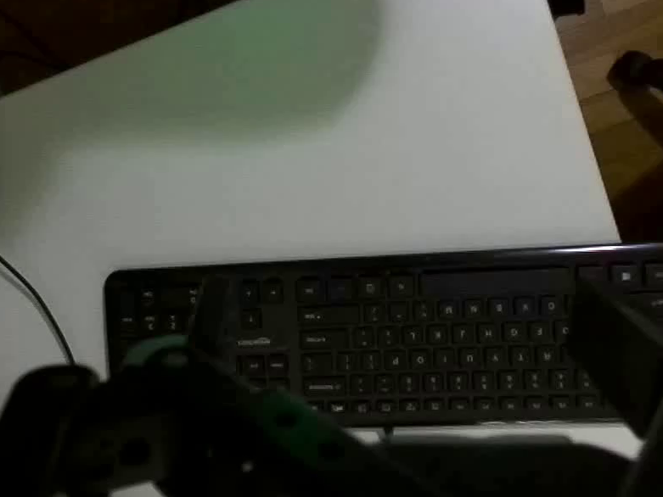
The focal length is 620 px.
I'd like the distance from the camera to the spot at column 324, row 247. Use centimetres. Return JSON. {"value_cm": 48.9}
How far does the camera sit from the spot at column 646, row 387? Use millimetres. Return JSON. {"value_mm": 133}
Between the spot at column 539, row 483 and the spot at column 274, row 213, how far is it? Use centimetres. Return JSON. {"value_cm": 40.9}
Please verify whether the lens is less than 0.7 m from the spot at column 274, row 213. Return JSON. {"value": true}
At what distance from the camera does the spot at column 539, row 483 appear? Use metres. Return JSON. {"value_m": 0.090}
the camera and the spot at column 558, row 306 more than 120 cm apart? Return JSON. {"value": false}
